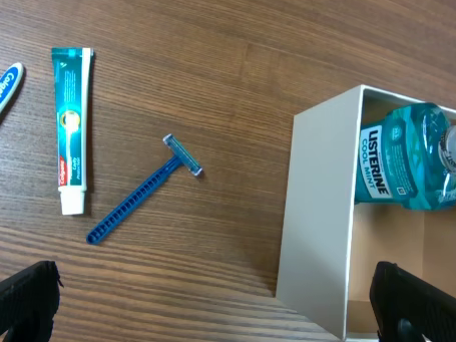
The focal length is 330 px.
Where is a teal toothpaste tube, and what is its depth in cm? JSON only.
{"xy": [70, 57], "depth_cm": 27.7}
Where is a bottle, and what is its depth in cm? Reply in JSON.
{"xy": [420, 151], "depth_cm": 21.8}
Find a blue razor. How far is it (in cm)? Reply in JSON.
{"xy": [181, 157], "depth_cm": 29.0}
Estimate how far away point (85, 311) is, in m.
0.265
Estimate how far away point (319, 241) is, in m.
0.256
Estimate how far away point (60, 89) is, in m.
0.268
